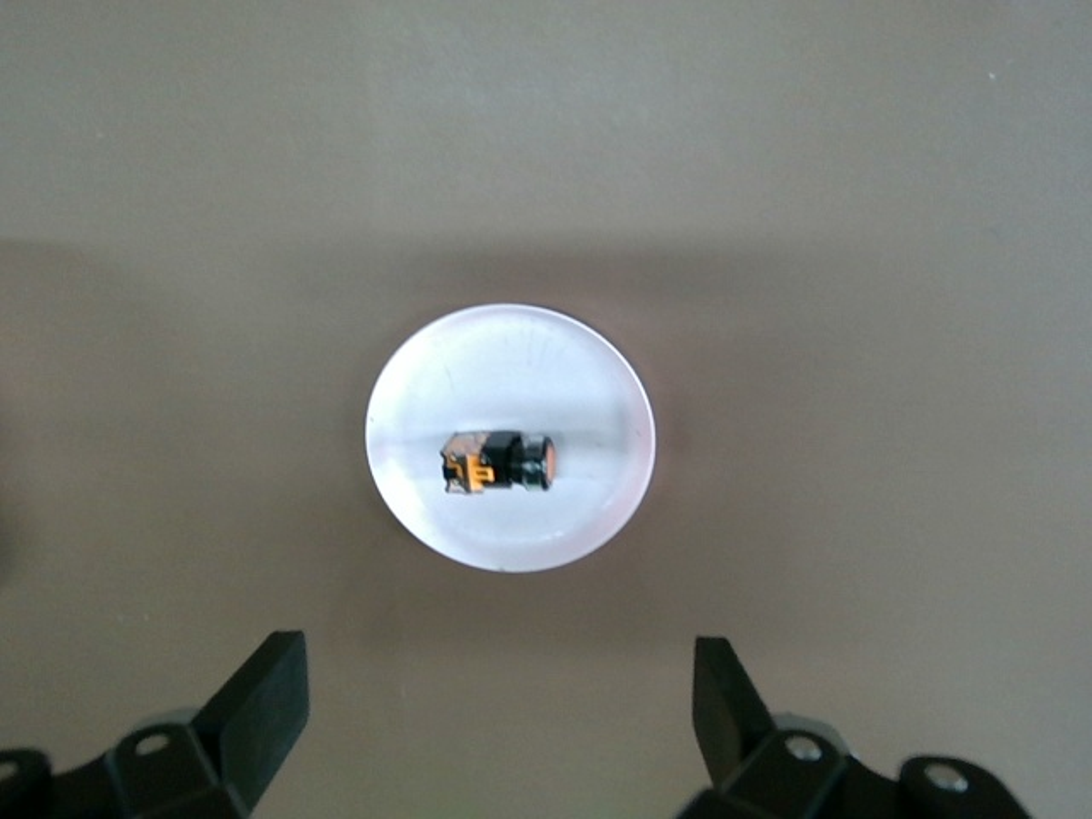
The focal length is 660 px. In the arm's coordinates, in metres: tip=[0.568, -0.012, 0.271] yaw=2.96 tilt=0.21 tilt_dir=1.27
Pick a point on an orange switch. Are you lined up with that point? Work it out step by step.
Orange switch: pixel (497, 463)
Going straight down, the gripper lands at: (538, 369)
Error right in the picture ≈ -0.025 m
Error up in the picture ≈ -0.049 m
Picture right, in the arm's axes = (cos(yaw), sin(yaw)) = (cos(2.96), sin(2.96)) = (-0.984, 0.181)
Picture up, in the arm's axes = (-sin(yaw), cos(yaw)) = (-0.181, -0.984)
Move = error right · picture right + error up · picture up = -0.025 · (-0.984, 0.181) + (-0.049) · (-0.181, -0.984) = (0.033, 0.044) m
Target = tip + move = (0.568, -0.012) + (0.033, 0.044) = (0.601, 0.032) m
Distance to move = √(0.033² + 0.044²) = 0.055 m
Lined up (within 0.02 m)? 0.055 ≥ 0.02, so no
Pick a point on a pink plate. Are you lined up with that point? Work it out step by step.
Pink plate: pixel (514, 350)
Going straight down, the gripper lands at: (538, 369)
Error right in the picture ≈ -0.015 m
Error up in the picture ≈ 0.014 m
Picture right, in the arm's axes = (cos(yaw), sin(yaw)) = (cos(2.96), sin(2.96)) = (-0.984, 0.181)
Picture up, in the arm's axes = (-sin(yaw), cos(yaw)) = (-0.181, -0.984)
Move = error right · picture right + error up · picture up = -0.015 · (-0.984, 0.181) + 0.014 · (-0.181, -0.984) = (0.012, -0.016) m
Target = tip + move = (0.568, -0.012) + (0.012, -0.016) = (0.580, -0.028) m
Distance to move = √(0.012² + (-0.016)²) = 0.02000 m
Lined up (within 0.02 m)? 0.02000 ≥ 0.02, so no
